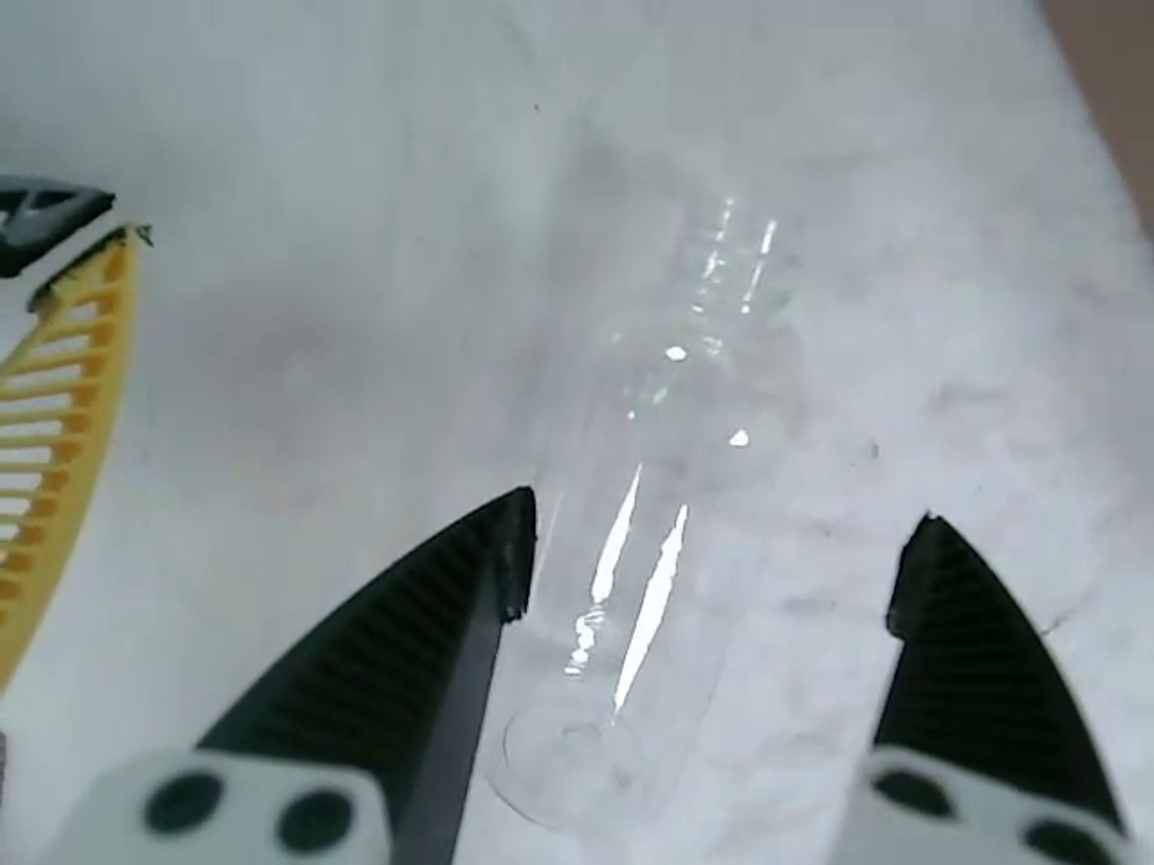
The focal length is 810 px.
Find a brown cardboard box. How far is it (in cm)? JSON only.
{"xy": [1104, 35], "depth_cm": 12.5}
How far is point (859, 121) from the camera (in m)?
0.139
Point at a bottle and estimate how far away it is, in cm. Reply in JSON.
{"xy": [691, 409], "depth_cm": 15.8}
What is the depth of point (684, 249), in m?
0.147
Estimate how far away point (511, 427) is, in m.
0.160
